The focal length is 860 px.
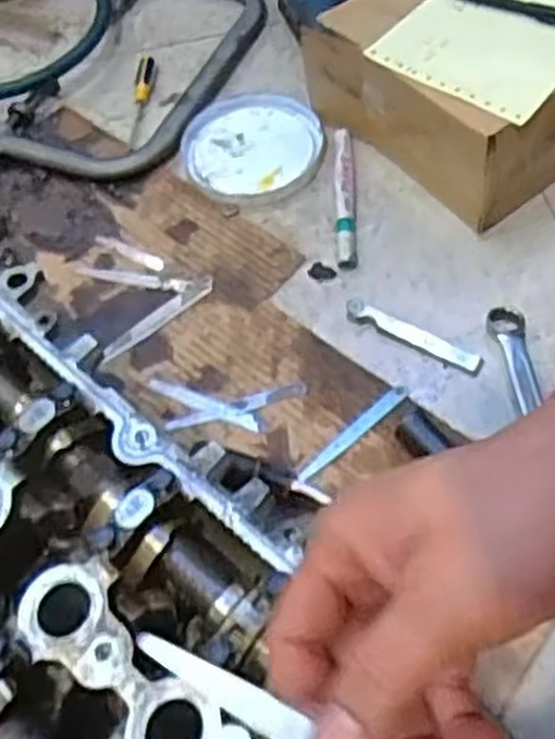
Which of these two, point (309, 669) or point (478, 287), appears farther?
point (478, 287)

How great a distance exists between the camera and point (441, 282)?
646 millimetres

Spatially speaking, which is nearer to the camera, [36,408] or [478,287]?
[36,408]

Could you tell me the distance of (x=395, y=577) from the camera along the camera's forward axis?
27.5 cm

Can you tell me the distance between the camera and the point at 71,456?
0.469 meters

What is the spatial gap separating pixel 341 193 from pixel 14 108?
0.322 meters

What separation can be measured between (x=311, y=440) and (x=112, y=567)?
19.2cm

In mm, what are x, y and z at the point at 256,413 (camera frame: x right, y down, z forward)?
(-14, 27, 610)

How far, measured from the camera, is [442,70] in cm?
60.4

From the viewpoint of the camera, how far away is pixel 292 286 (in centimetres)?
66.2

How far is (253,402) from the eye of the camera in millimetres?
614

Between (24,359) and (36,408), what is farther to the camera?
(24,359)

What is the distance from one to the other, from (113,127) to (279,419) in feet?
1.143

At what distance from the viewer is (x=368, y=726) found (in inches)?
10.47

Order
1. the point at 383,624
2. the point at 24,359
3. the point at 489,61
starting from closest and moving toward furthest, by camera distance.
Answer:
the point at 383,624 < the point at 24,359 < the point at 489,61

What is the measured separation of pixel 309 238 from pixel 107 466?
0.954 ft

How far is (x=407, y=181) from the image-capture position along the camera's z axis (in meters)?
0.698

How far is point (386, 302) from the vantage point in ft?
2.126

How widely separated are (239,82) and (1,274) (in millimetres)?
355

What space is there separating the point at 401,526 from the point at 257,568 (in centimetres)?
18.9

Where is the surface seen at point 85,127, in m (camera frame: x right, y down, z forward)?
(-0.179, -0.225, 0.783)

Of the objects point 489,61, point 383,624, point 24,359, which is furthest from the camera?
point 489,61

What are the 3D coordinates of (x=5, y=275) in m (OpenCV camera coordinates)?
(-0.167, -0.060, 0.541)
